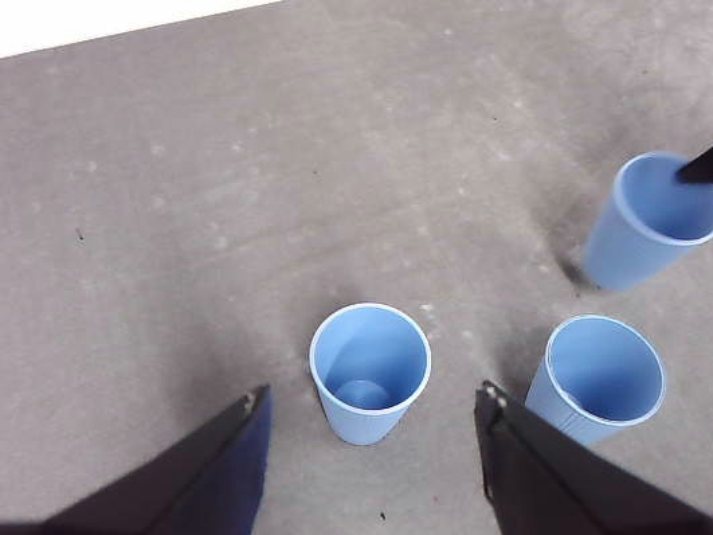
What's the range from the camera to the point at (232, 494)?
4.2 inches
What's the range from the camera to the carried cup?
20.9 inches
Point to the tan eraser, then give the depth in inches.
not found
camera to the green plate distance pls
not visible
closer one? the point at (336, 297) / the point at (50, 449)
the point at (50, 449)
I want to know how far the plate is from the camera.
no plate in view
